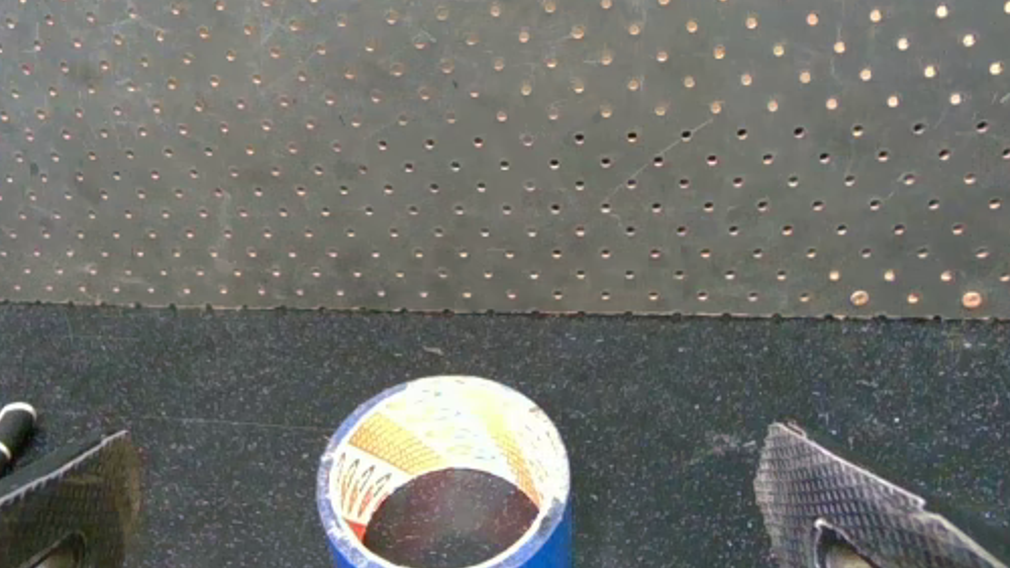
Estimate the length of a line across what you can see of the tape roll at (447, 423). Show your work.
Actual size ≈ 8.5 cm
Edge pixels: (318, 484), (568, 484)
Size in the image = 568 − 318 = 250 px
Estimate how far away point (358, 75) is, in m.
0.34
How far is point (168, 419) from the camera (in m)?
0.34
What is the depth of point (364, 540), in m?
0.26
